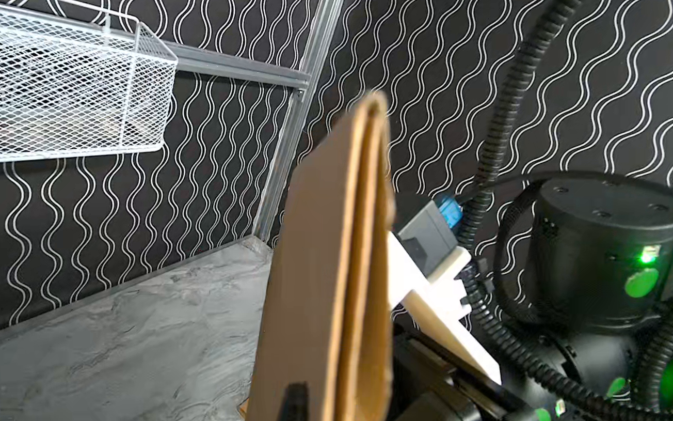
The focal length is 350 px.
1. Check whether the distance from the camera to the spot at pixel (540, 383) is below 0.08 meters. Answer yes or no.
No.
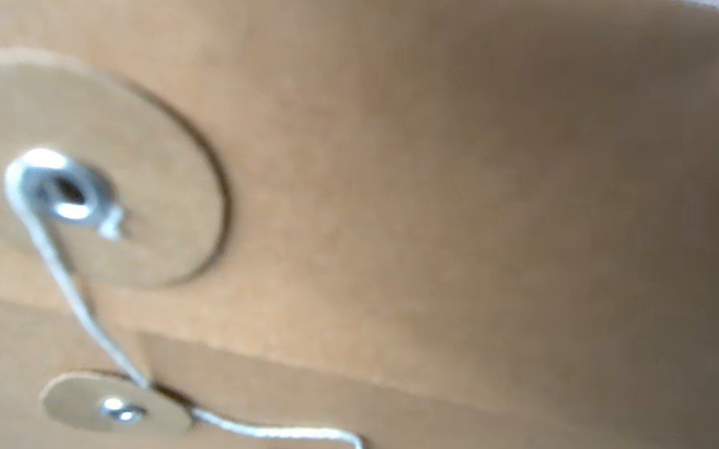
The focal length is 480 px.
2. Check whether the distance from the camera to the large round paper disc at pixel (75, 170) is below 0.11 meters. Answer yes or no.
Yes.
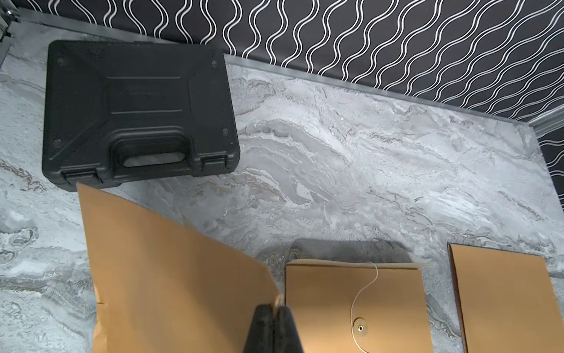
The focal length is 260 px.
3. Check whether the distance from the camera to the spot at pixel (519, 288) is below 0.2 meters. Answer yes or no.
No.
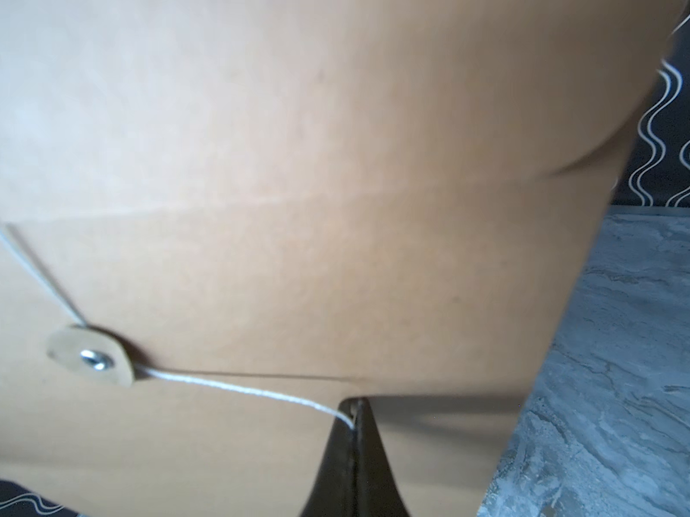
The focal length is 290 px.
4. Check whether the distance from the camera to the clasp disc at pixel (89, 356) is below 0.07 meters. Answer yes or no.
No.
